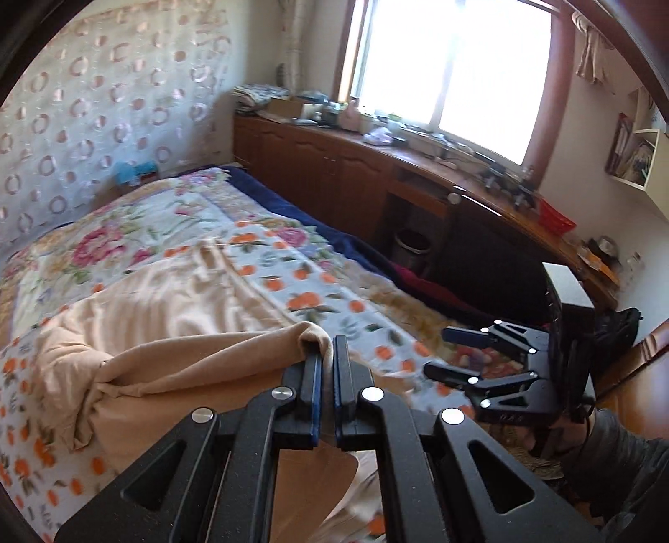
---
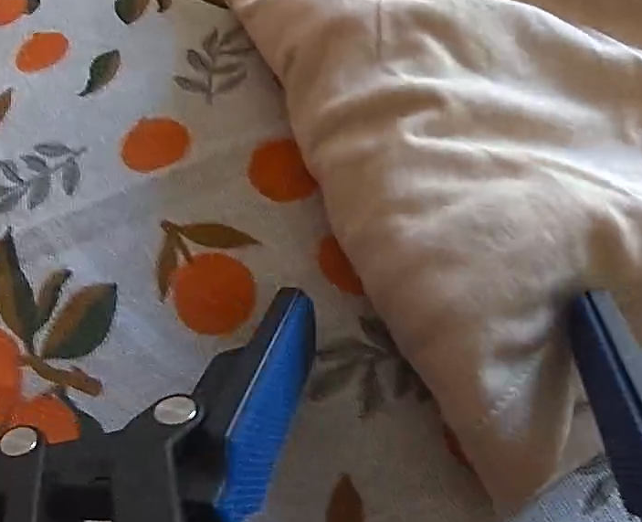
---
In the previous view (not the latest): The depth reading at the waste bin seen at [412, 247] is 1408 millimetres.
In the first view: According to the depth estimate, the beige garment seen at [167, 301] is 266 millimetres from the camera.
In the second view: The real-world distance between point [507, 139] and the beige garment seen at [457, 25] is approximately 36 millimetres.
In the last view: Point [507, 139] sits 122 millimetres from the camera.
